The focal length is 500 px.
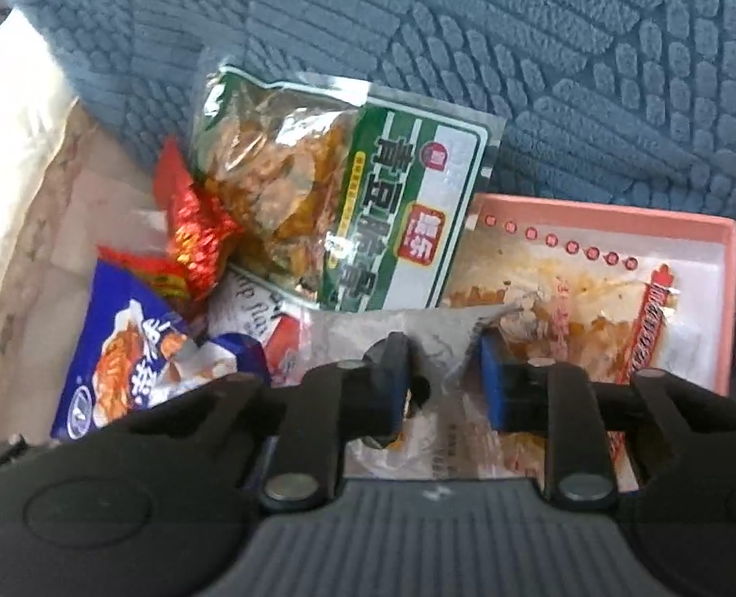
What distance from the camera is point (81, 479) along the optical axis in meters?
0.058

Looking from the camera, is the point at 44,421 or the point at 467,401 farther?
the point at 44,421

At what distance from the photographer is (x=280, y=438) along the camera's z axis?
74mm

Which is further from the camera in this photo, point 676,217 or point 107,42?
point 107,42

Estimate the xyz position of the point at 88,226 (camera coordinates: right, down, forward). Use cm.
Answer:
(-18.4, -4.0, 28.8)

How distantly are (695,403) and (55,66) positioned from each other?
374mm

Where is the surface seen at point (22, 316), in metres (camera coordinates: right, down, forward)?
(-0.213, 0.019, 0.253)

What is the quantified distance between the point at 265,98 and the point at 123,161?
13.0cm

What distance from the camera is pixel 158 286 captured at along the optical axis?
0.229 meters

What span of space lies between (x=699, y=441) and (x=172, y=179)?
0.272 meters

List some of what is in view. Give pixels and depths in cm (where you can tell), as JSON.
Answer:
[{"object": "pink box", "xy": [727, 279], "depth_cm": 16.1}, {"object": "green-labelled bag", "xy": [339, 203], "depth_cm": 22.4}, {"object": "orange-printed packet", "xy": [580, 303], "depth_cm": 19.2}, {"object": "clear small packet", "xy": [439, 344]}]

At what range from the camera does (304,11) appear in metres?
0.192

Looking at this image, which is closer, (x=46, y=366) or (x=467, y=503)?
(x=467, y=503)

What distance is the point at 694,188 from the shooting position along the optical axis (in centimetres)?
18.1

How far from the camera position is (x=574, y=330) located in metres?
0.190

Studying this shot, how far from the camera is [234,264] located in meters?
0.256

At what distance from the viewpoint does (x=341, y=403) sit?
0.086 metres

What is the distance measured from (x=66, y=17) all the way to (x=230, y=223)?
0.557 ft
